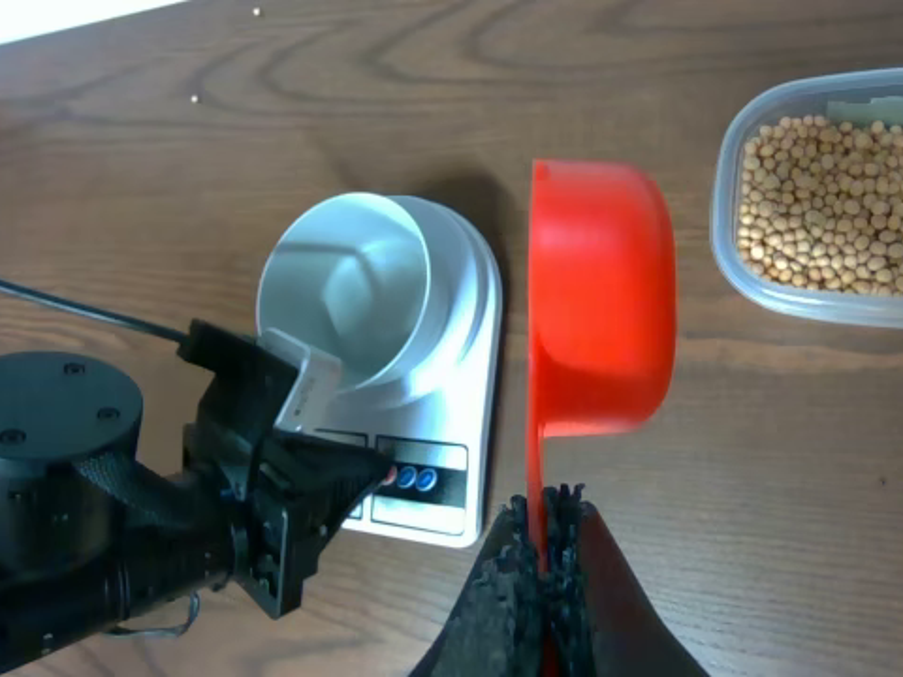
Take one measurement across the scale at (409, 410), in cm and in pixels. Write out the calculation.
Actual size ≈ 21.0 cm
Edges: (359, 528), (390, 199)
Apparent size = √((390 − 359)² + (528 − 199)²) = 330 px
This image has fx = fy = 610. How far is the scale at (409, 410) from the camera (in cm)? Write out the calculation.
Depth = focal length × actual size ÷ apparent size = 610 × 21.0 ÷ 330 = 38.8 cm
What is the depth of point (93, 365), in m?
0.23
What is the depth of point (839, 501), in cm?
31.6
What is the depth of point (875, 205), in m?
0.29
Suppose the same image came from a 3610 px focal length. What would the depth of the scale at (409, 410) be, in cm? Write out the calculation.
Depth = focal length × actual size ÷ apparent size = 3610 × 21.0 ÷ 330 = 229.7 cm
